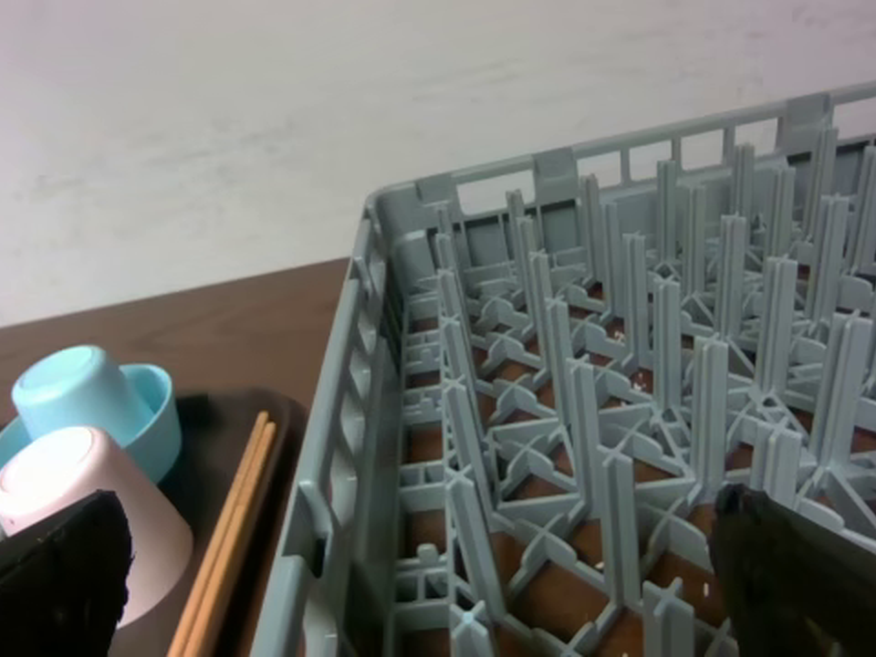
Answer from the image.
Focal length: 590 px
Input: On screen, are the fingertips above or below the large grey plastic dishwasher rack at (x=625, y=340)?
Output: below
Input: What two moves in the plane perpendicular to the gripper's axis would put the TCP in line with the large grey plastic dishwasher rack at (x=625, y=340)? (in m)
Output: 0.139 m to the right, 0.096 m down
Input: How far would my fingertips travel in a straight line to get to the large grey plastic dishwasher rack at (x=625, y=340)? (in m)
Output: about 0.321 m
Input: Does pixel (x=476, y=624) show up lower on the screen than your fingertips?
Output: yes
